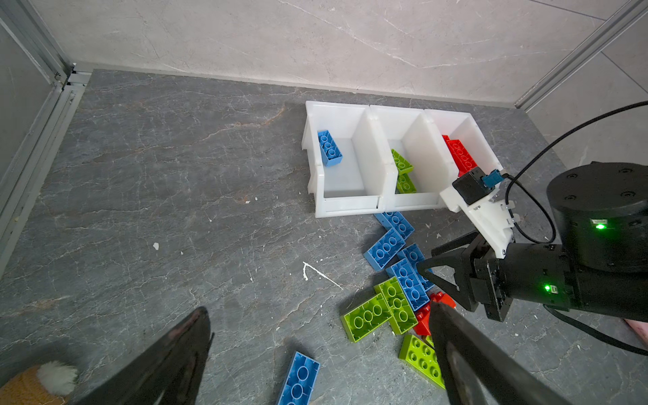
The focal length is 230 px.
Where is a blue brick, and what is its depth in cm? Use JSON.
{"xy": [304, 367], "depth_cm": 26.6}
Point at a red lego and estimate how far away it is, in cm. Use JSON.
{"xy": [464, 162], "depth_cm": 45.3}
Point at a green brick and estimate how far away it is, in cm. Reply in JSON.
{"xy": [403, 321], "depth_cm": 31.4}
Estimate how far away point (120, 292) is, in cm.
27.4
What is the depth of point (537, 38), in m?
0.56
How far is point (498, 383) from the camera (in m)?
0.06
